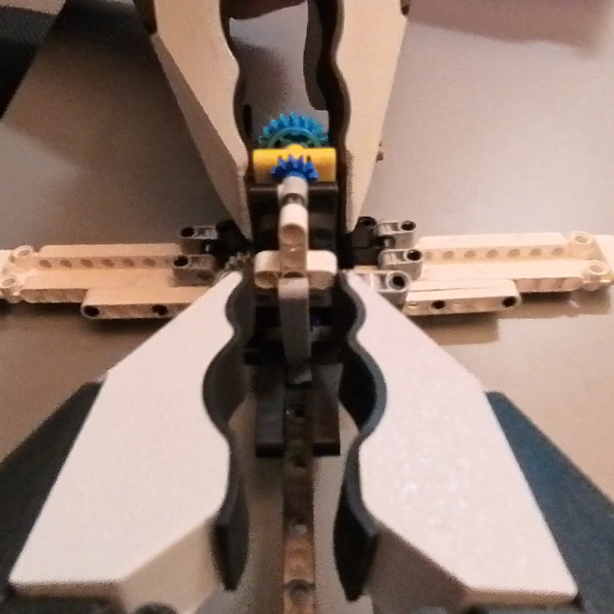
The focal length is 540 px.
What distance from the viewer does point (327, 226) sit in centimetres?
15.7

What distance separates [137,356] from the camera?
0.100 m

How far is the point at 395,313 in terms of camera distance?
114 mm

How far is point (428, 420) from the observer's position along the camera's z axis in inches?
3.41

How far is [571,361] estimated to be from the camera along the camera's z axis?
18.9cm
